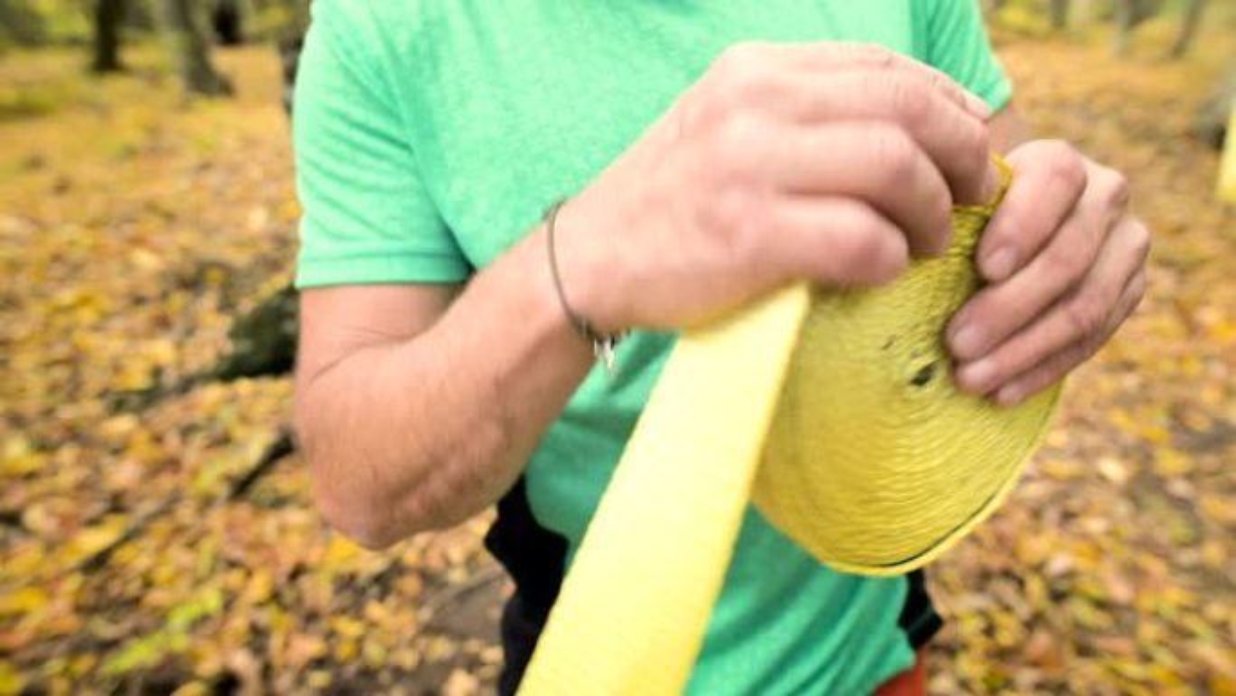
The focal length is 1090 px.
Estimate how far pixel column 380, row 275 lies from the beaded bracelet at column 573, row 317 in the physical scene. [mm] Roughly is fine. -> About 166 millimeters
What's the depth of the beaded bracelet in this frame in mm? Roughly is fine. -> About 404 millimeters
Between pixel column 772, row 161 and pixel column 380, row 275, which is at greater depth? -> Pixel column 380, row 275
